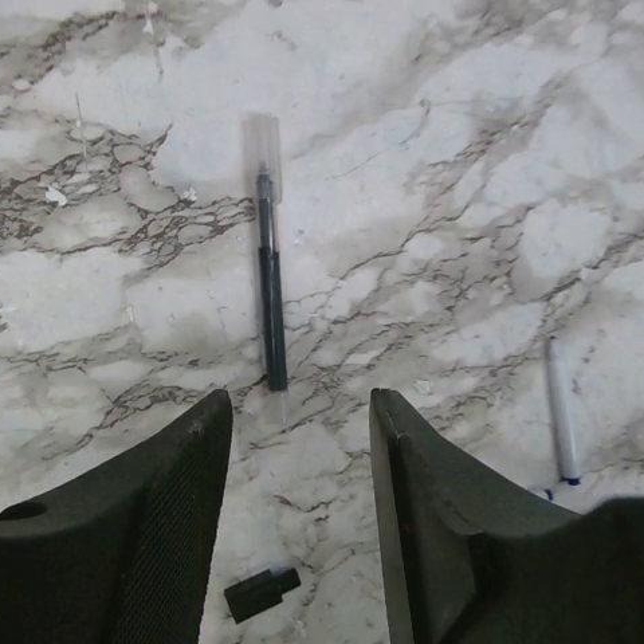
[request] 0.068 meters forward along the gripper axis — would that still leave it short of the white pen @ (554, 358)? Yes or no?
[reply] Yes
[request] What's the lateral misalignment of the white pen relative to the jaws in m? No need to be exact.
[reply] Right 0.13 meters
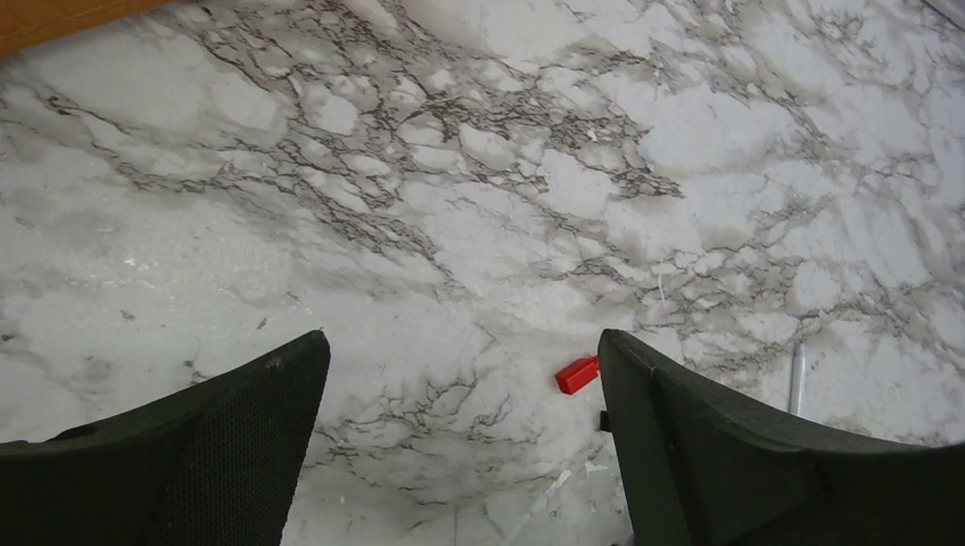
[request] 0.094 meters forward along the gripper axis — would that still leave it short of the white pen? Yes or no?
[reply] Yes
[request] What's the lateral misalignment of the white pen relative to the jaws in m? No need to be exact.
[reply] Right 0.27 meters
